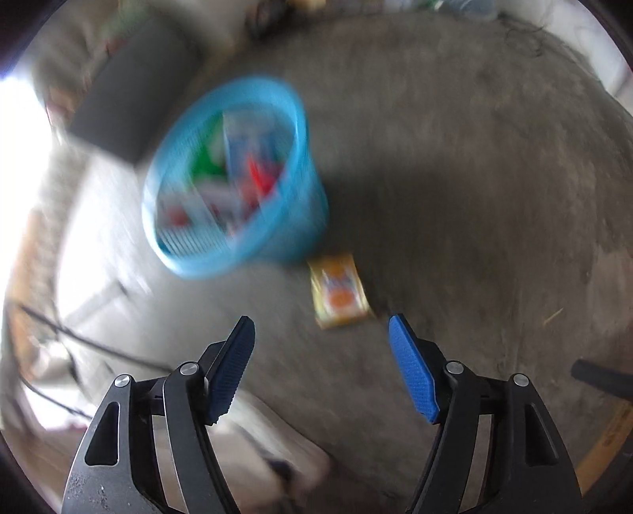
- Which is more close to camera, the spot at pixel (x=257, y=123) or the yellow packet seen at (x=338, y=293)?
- the spot at pixel (x=257, y=123)
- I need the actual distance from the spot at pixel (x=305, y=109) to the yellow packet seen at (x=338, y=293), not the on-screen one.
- roughly 0.378 metres
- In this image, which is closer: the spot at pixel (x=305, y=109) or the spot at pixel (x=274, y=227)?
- the spot at pixel (x=274, y=227)
